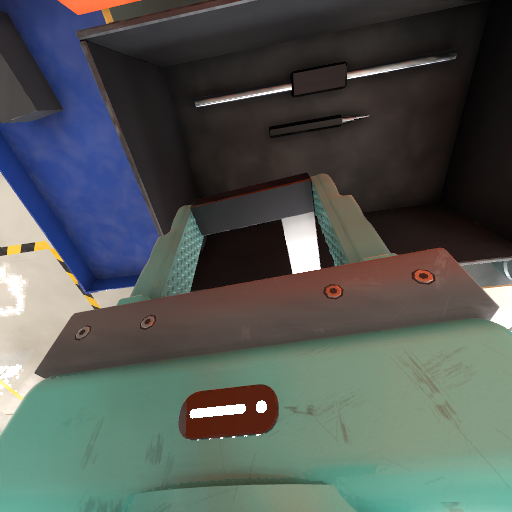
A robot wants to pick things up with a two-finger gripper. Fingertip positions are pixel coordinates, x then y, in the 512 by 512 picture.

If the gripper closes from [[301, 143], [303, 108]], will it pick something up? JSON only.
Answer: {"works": true}

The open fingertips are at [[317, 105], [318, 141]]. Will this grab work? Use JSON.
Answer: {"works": true}

